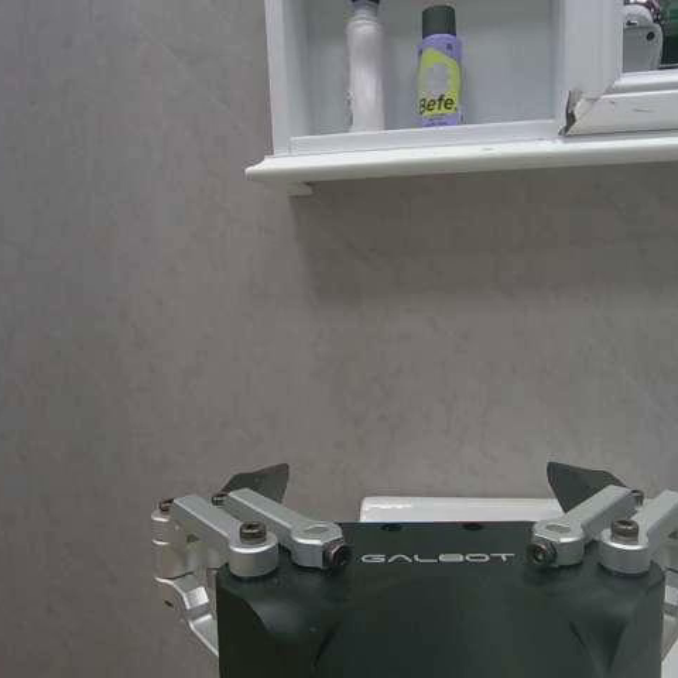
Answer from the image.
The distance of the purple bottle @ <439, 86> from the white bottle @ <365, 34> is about 95 mm.
